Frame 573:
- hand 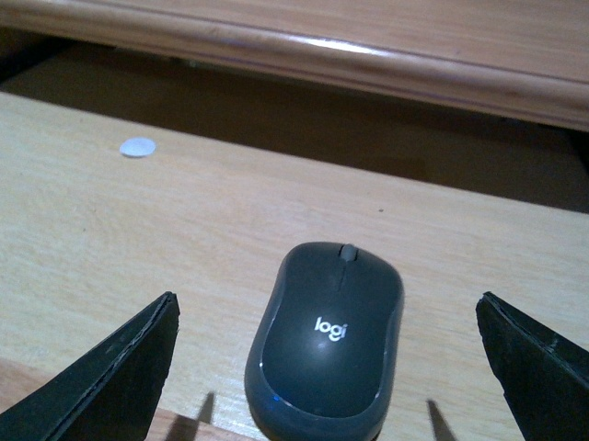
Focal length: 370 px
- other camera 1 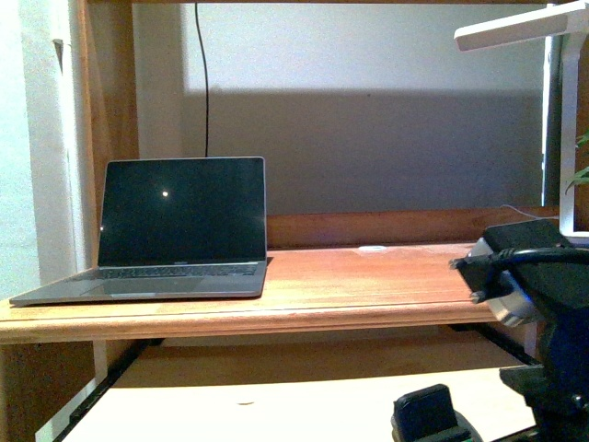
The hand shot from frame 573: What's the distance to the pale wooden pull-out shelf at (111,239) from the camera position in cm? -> 20.4 cm
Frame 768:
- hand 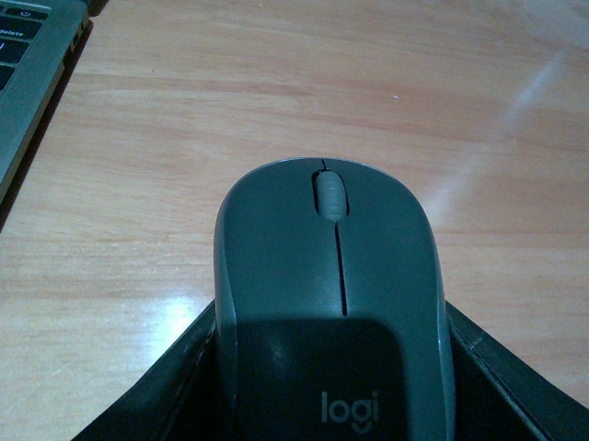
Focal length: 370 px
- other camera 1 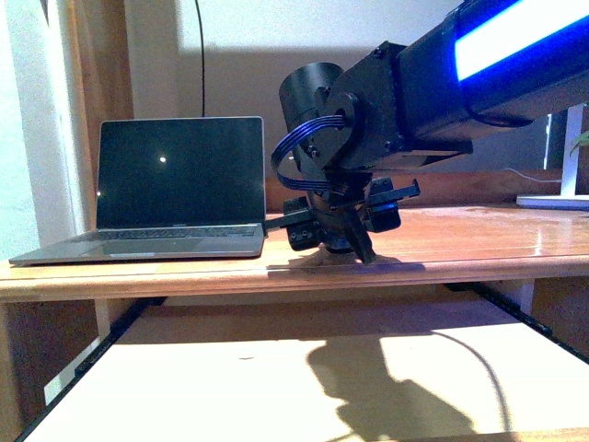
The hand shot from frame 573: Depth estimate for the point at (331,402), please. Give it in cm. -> 12.2 cm
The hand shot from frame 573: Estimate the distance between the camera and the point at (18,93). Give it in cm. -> 30.9 cm
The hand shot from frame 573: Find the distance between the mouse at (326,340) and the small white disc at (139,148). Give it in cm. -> 20.5 cm
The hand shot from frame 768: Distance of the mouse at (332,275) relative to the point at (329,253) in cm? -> 0.6 cm
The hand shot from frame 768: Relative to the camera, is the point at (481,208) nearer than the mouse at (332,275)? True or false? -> false
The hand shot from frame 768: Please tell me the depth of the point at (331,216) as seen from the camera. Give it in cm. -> 8.9 cm
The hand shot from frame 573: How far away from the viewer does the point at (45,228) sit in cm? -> 20.7 cm
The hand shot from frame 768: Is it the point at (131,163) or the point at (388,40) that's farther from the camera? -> the point at (388,40)
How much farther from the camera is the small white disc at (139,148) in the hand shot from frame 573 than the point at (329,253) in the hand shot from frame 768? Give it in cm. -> 18.1 cm
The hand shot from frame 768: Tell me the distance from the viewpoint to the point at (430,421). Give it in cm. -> 7.0 cm
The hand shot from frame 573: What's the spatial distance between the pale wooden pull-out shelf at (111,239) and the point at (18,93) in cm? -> 20.8 cm
